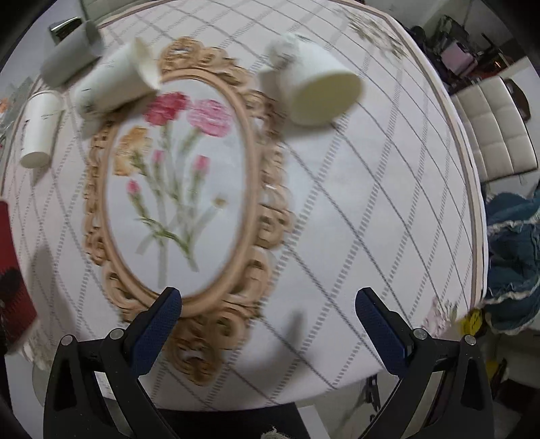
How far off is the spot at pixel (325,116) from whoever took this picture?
6.7 in
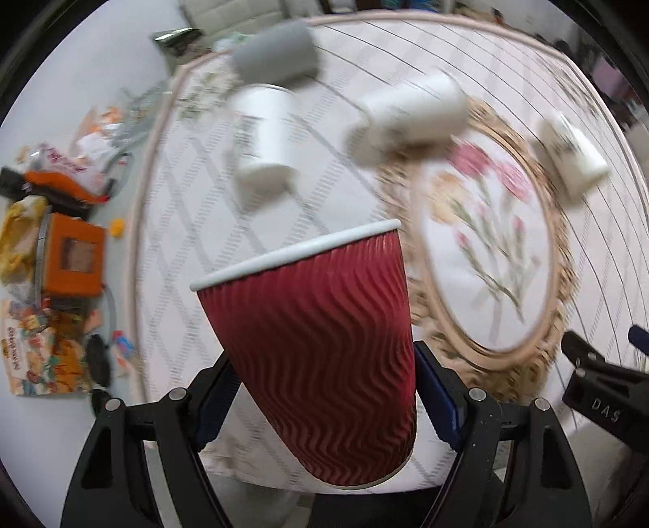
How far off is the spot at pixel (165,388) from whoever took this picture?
9.4 in
